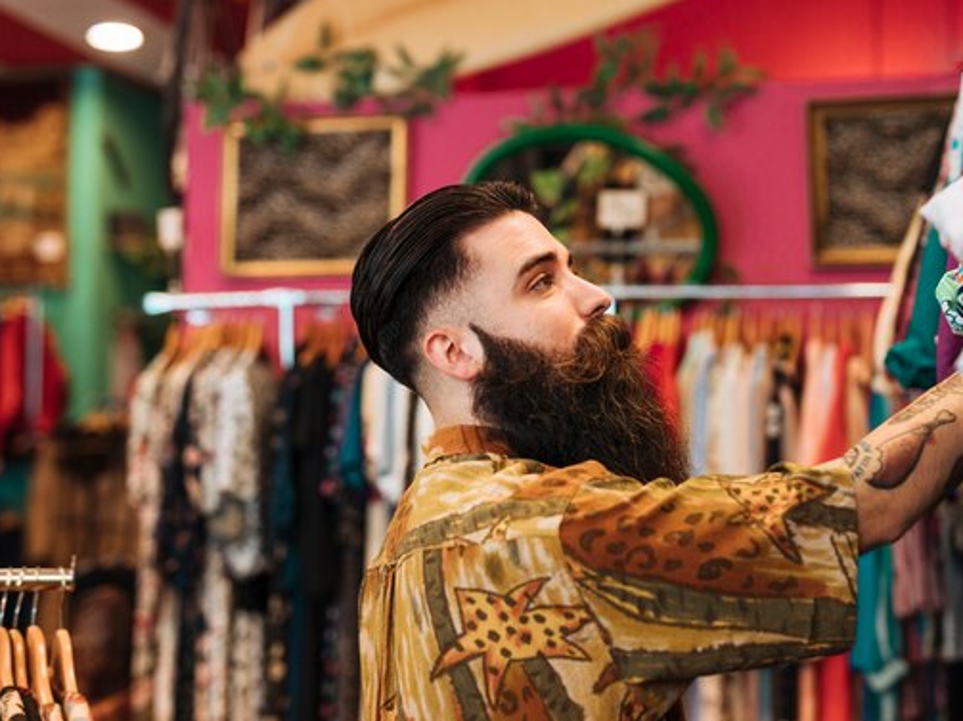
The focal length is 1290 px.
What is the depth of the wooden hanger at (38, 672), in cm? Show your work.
Edge pixels: (32, 624), (47, 720)
True size ≈ 14.0 cm
Size in pixels = sqrt((47 - 32)^2 + (720 - 624)^2) = 97 px
Depth = focal length * true size / size in pixels = 1290 * 14.0 / 97 = 186.2 cm
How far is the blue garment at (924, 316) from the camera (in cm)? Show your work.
Edge pixels: (929, 229), (915, 389)
True size ≈ 26.3 cm
Size in pixels = sqrt((929 - 915)^2 + (389 - 229)^2) = 161 px
Depth = focal length * true size / size in pixels = 1290 * 26.3 / 161 = 210.7 cm
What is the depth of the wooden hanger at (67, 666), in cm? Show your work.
Edge pixels: (59, 627), (68, 696)
True size ≈ 9.9 cm
Size in pixels = sqrt((68 - 59)^2 + (696 - 627)^2) = 70 px
Depth = focal length * true size / size in pixels = 1290 * 9.9 / 70 = 182.4 cm
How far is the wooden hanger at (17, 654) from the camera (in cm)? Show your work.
Edge pixels: (15, 628), (22, 688)
True size ≈ 8.7 cm
Size in pixels = sqrt((22 - 15)^2 + (688 - 628)^2) = 60 px
Depth = focal length * true size / size in pixels = 1290 * 8.7 / 60 = 187.0 cm
